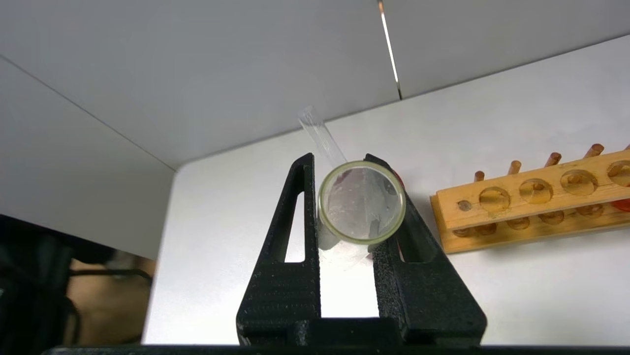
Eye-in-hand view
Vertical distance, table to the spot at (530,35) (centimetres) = 4.5
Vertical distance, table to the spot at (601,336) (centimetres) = 0.0
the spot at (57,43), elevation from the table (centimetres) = 25.1
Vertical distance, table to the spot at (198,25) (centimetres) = 20.6
